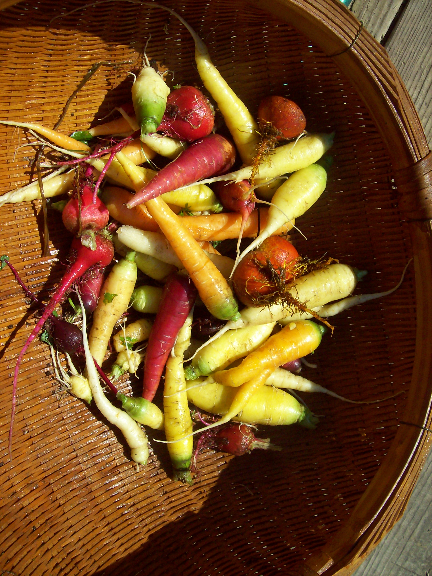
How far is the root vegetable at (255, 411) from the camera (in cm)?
62.2
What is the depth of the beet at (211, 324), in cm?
58.0
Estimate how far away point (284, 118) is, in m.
0.546
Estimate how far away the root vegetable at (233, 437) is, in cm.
64.2
